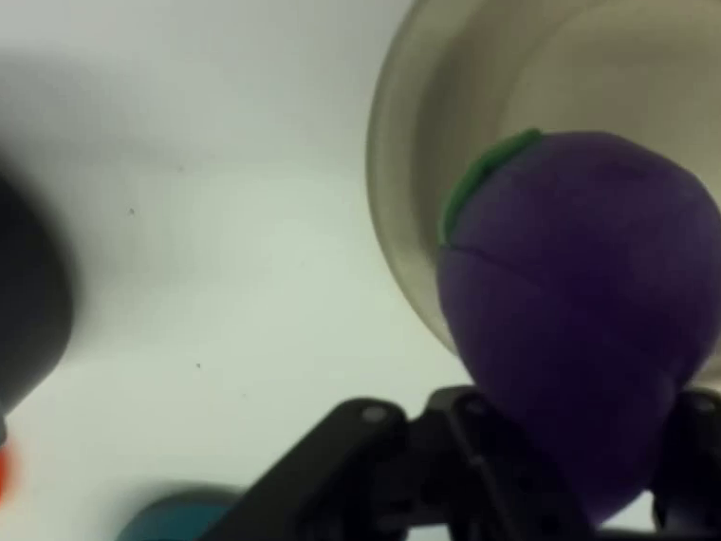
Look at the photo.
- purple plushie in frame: Yes.
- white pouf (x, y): No white pouf in this image.
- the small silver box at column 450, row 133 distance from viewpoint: No small silver box visible.
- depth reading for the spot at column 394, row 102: 18.6 centimeters.
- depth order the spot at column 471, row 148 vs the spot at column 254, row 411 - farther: The spot at column 254, row 411.
